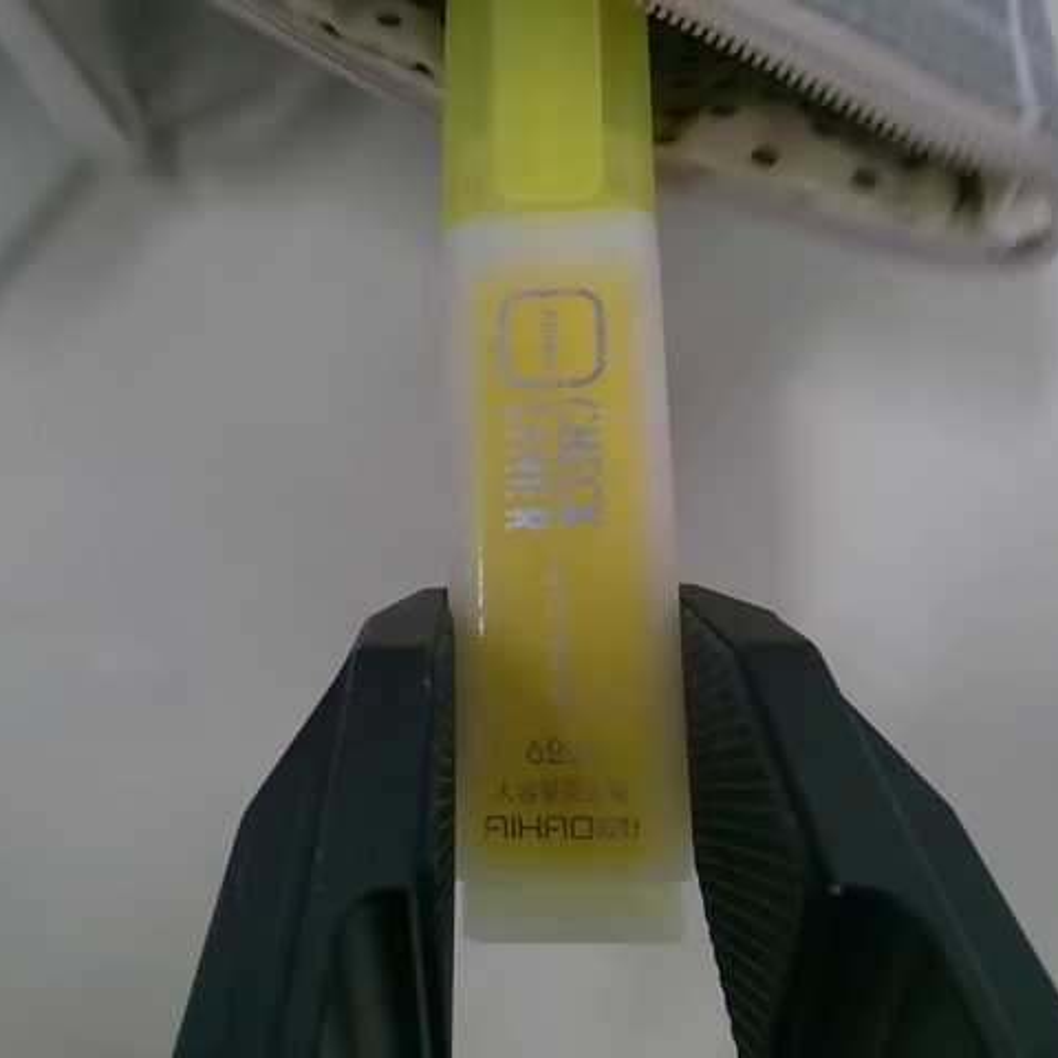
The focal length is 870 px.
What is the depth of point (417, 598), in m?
0.09
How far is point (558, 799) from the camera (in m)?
0.09
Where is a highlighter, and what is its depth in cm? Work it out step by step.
Pixel: (558, 439)
Opposite edges: (459, 477), (668, 465)
Span in the image = sqrt((668 - 459)^2 + (477 - 465)^2) = 209 px
Real span ≈ 2.2 cm
Distance = focal length * real span / span in the image = 870 * 2.2 / 209 = 9.2 cm
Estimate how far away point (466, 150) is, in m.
0.10
